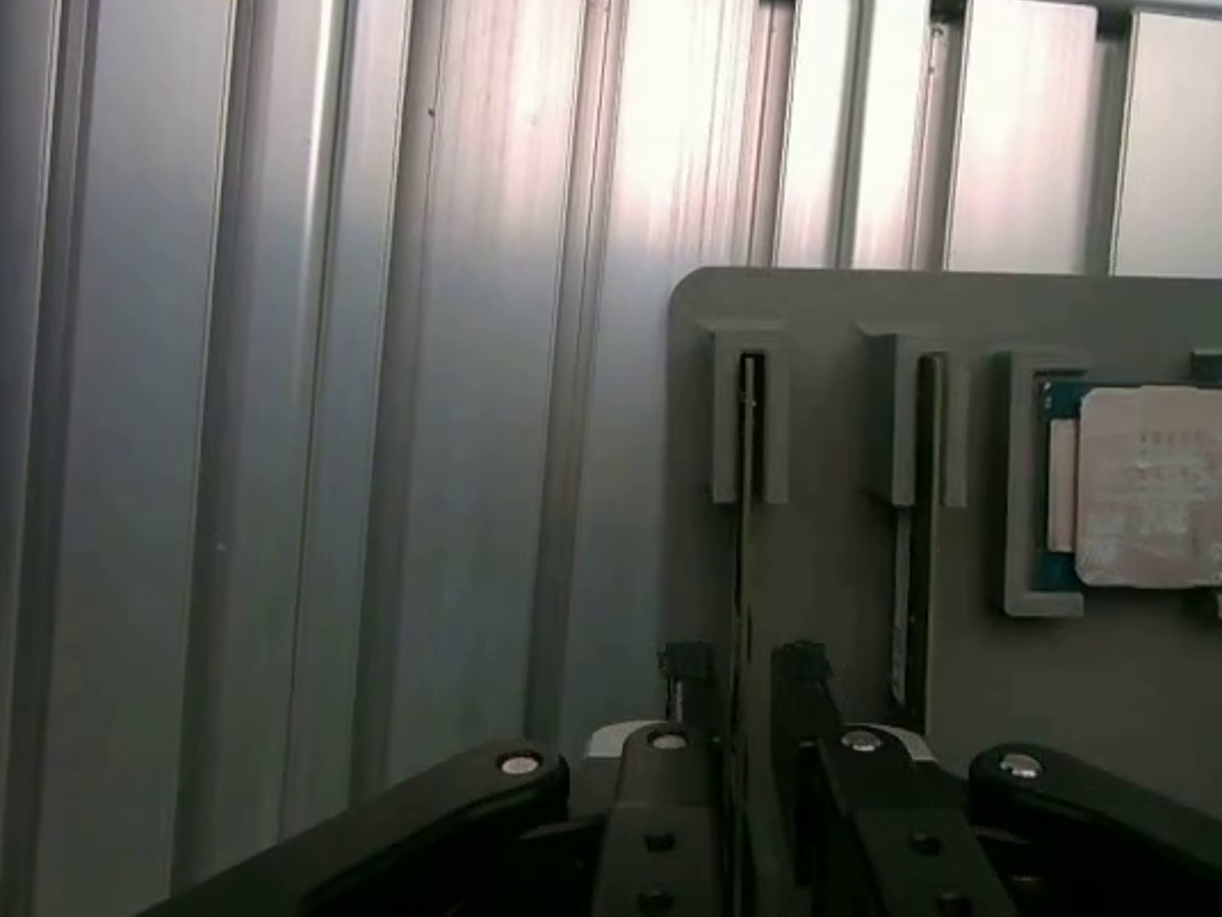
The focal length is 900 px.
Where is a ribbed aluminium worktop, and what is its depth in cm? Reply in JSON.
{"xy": [299, 395], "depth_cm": 20.7}
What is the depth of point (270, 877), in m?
0.078
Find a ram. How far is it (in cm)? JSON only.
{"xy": [746, 484], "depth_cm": 17.4}
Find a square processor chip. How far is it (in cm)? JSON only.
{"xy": [1157, 484], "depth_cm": 19.0}
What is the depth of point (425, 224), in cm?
20.8
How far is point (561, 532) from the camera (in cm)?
20.9
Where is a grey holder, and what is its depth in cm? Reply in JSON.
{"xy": [1141, 737], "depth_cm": 20.4}
